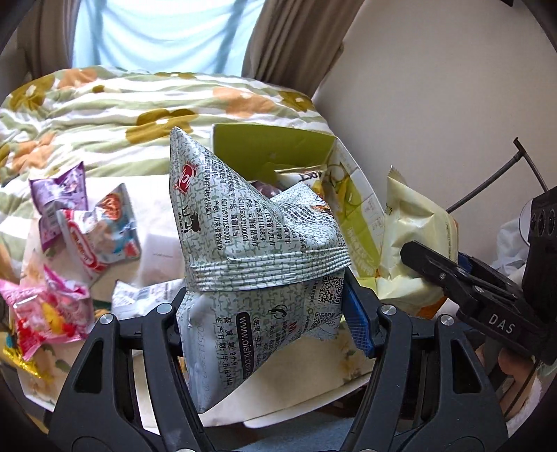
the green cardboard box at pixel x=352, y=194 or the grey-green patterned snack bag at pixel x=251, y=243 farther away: green cardboard box
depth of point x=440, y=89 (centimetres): 56.7
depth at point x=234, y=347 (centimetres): 6.8
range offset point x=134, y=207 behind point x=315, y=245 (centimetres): 26.3
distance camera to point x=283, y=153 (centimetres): 44.2
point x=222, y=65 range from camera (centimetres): 120.9
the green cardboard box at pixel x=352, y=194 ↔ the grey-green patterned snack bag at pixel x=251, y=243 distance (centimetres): 40.0
